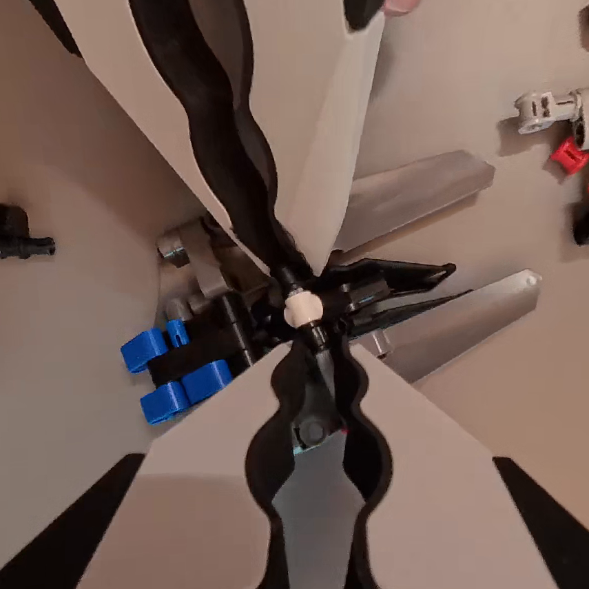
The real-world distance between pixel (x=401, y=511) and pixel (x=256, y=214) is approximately 3.4 inches.
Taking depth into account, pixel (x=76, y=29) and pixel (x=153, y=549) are 4.1 inches apart.
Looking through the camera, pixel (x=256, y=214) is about 5.6 inches away.
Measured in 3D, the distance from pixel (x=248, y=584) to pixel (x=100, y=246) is 5.2 inches.
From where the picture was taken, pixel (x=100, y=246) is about 7.0 inches away.
